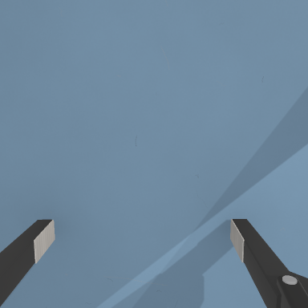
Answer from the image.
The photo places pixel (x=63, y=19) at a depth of 15.1 cm.
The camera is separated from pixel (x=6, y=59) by 15.5 cm.
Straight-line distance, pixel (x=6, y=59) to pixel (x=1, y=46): 0.6 cm.
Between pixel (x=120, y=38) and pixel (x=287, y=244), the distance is 13.7 cm.
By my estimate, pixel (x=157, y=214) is 16.4 cm from the camera.
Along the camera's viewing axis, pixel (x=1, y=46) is 15.4 cm out.
